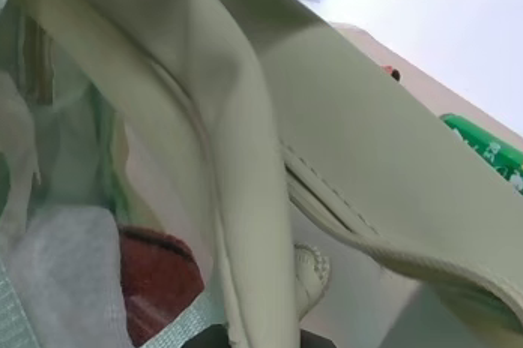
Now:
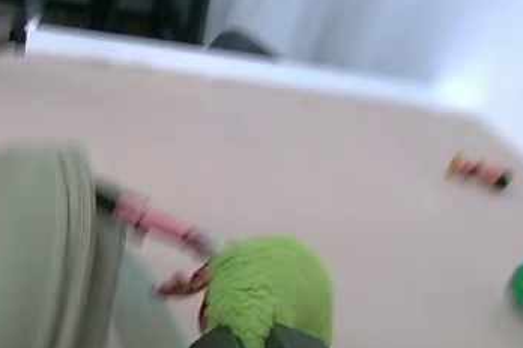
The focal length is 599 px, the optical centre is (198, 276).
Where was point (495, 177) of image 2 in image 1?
[386, 74]
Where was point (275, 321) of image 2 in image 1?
moved
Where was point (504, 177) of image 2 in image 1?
[393, 74]
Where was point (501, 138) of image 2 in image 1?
[384, 45]
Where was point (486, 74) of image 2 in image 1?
out of view
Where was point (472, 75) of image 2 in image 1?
out of view
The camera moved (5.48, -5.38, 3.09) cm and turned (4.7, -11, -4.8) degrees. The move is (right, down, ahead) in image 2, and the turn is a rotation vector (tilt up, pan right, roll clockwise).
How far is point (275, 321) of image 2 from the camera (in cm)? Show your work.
In image 1: it moved, so can't triangulate
Estimated depth ≈ 9.5 cm
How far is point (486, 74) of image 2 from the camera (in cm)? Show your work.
In image 1: out of view, so can't triangulate
Estimated depth ≈ 82.0 cm
